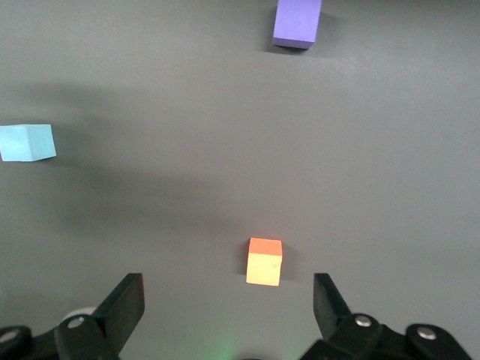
Input: Is the orange block at pixel 264,262 more than 12 cm wide, edge to edge? Return a boolean.
Output: False
Input: Which is farther out, the light blue block at pixel 28,142 or the purple block at pixel 297,23?
Output: The light blue block
